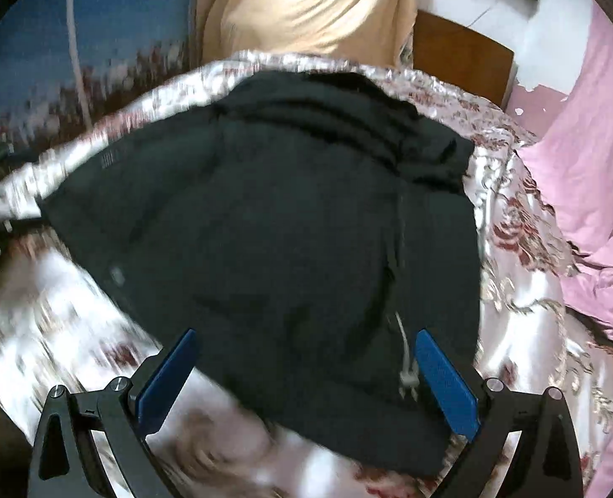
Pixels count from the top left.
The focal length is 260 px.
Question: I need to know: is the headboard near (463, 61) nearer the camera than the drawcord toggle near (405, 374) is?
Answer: no

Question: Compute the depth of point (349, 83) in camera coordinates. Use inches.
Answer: 17.1

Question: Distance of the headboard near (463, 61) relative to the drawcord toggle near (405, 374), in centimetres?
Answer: 187.9

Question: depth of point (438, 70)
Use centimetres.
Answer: 122.1

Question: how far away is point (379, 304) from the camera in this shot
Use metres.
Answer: 0.175

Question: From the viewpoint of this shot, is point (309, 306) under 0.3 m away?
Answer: yes

